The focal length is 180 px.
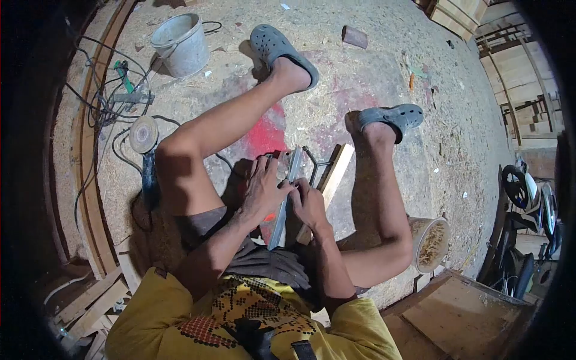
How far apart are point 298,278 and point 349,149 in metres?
0.417

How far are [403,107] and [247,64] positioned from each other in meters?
0.569

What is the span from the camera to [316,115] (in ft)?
1.933

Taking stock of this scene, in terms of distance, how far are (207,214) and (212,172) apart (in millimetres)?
196

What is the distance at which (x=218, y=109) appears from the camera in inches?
15.78

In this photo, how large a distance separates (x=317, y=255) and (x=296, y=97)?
490mm

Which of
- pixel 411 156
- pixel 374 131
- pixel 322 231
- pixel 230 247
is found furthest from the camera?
pixel 411 156

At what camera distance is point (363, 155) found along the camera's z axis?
621 millimetres

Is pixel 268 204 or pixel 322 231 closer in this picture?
pixel 268 204

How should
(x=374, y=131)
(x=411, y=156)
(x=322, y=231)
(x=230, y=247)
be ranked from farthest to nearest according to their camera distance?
(x=411, y=156) → (x=374, y=131) → (x=322, y=231) → (x=230, y=247)

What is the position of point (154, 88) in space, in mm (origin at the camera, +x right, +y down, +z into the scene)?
(-498, -329, 491)

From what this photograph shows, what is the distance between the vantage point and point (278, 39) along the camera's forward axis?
1.476 feet

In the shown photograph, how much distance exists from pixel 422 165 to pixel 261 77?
0.752 meters

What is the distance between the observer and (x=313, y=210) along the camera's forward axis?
45.3 centimetres

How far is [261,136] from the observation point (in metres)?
0.571

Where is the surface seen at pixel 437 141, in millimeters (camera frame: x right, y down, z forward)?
(749, -181, 686)

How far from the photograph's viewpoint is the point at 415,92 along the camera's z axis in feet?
2.178

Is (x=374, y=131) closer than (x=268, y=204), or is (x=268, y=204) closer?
(x=268, y=204)

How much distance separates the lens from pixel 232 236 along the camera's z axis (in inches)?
13.65

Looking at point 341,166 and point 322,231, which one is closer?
point 322,231

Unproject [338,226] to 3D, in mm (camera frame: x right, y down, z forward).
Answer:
(174, 169, 600)

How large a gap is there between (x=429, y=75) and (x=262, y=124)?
941 mm

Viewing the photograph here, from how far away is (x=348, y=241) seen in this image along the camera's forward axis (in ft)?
1.977
